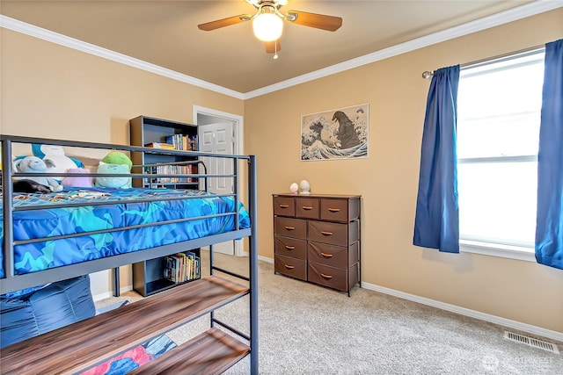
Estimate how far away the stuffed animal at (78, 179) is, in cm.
226.4
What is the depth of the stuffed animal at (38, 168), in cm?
173.3
